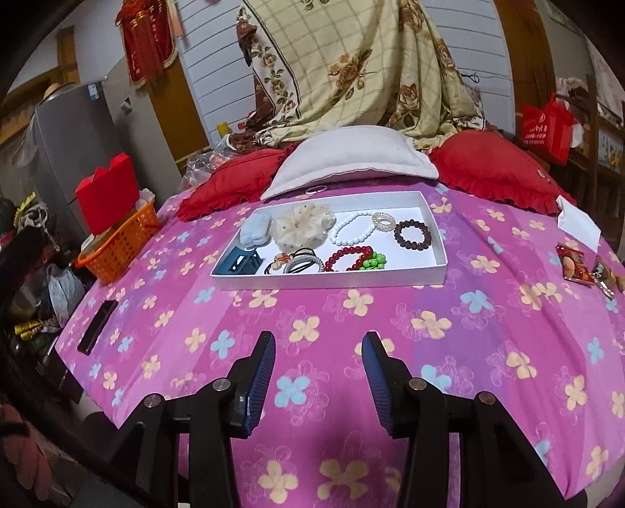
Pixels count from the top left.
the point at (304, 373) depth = 23.6 centimeters
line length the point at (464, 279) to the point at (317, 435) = 24.9 centimeters
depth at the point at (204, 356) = 27.9 centimeters
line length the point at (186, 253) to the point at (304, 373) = 41.9 centimeters
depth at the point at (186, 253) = 50.1 centimeters
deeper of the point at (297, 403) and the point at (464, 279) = the point at (464, 279)
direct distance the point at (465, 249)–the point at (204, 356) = 39.5 centimeters
